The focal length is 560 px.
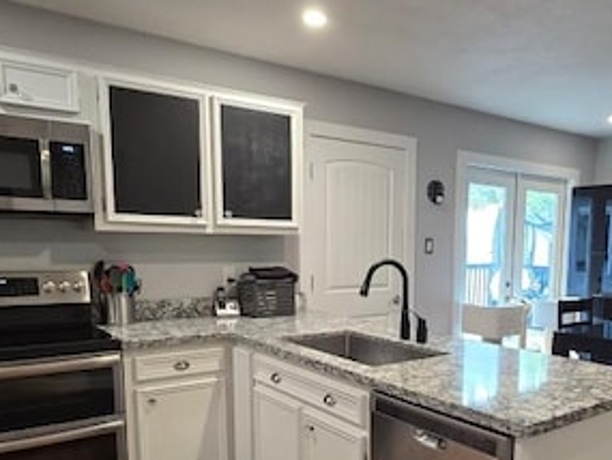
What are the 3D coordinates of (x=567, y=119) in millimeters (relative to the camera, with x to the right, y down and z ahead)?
(2362, -981, 4931)

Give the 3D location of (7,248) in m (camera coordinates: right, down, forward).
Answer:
(-1.42, 0.12, 3.08)

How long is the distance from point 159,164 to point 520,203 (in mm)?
3430

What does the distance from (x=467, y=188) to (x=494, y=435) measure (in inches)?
140

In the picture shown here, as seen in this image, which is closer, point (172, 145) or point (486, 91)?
point (172, 145)

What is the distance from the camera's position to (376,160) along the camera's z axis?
13.9 ft

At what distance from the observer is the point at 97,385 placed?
261 cm

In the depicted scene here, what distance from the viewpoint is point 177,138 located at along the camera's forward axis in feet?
10.4

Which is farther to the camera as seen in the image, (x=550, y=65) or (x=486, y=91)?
(x=486, y=91)

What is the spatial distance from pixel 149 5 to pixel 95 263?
4.30ft

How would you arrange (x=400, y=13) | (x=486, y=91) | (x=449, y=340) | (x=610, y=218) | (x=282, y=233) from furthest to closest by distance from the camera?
1. (x=610, y=218)
2. (x=486, y=91)
3. (x=282, y=233)
4. (x=400, y=13)
5. (x=449, y=340)

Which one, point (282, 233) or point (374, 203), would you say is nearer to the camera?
point (282, 233)

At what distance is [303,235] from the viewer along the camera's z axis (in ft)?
12.8

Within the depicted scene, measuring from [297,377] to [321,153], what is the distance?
2.05 meters

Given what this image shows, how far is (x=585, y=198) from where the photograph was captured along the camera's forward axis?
5287mm

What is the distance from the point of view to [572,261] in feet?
17.6

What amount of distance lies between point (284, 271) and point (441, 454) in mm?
2064

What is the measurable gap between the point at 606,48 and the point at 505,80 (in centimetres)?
81

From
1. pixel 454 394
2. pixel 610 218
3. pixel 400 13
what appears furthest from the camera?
pixel 610 218

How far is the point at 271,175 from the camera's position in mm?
3400

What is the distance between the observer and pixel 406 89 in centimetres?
427

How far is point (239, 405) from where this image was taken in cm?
283

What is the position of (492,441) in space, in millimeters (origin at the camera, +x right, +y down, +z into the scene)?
(509, 574, 1406)
